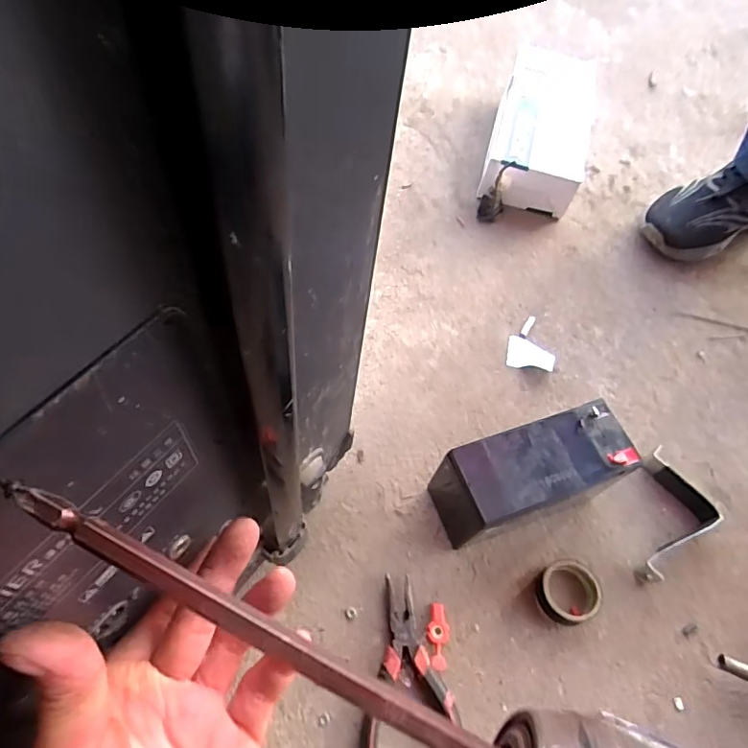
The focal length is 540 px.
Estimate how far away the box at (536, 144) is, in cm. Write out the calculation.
Edges: (526, 46), (484, 221)
Physical size ≈ 23.1 cm
Apparent size = √((526 - 484)² + (221 - 46)²) = 180 px
Distance from the camera = focal length × physical size / apparent size = 540 × 23.1 / 180 = 69.3 cm
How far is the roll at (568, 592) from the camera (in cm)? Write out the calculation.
Edges: (535, 592), (601, 592)
Physical size ≈ 5.6 cm
Apparent size = 601 - 535 = 66 px
Distance from the camera = focal length × physical size / apparent size = 540 × 5.6 / 66 = 45.8 cm
